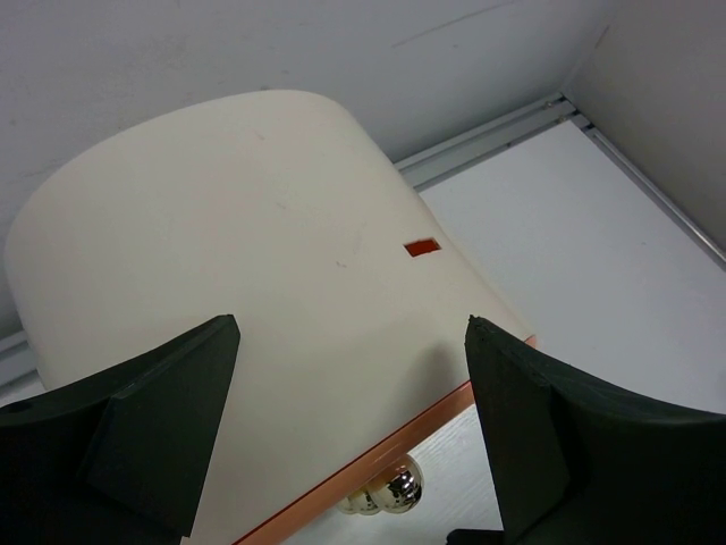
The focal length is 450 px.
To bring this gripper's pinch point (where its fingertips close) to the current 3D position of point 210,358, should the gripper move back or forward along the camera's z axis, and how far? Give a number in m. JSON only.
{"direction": "back", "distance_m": 0.022}

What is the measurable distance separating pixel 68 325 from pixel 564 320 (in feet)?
1.439

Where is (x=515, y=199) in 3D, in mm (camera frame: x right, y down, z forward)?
(177, -88, 530)

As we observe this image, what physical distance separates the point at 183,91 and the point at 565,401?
33.1cm

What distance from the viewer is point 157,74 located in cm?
29.7

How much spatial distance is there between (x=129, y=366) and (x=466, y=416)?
0.356 metres

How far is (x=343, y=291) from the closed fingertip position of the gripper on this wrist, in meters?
0.022

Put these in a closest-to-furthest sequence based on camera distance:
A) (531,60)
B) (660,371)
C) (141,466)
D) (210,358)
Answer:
(141,466)
(210,358)
(660,371)
(531,60)

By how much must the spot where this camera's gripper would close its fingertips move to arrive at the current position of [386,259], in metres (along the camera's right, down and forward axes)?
(0.014, -0.024, 0.030)

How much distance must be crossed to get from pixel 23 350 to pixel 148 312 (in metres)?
0.317

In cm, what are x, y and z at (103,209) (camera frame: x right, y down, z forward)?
(-10.4, -2.5, 17.4)

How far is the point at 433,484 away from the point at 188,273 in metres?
0.301

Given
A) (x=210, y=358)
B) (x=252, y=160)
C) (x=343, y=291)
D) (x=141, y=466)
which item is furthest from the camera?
(x=252, y=160)

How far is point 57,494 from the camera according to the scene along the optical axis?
0.065 m

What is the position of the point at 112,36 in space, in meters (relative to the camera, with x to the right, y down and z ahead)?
(-0.152, -0.141, 0.262)

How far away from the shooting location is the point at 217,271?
166 mm

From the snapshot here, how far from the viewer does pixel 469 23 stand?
0.435 m

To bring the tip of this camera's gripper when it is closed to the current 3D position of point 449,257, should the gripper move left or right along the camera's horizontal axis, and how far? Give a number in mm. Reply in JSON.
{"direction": "right", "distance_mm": 42}

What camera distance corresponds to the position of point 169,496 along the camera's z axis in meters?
0.102

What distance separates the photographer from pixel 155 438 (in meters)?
0.095

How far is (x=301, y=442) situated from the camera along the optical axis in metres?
0.142

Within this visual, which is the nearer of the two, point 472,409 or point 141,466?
point 141,466

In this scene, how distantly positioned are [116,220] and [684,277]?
1.920ft

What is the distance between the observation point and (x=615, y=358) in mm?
455

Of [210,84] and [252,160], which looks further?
[210,84]

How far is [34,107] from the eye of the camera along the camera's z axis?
268 millimetres

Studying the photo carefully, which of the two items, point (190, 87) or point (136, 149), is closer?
point (136, 149)
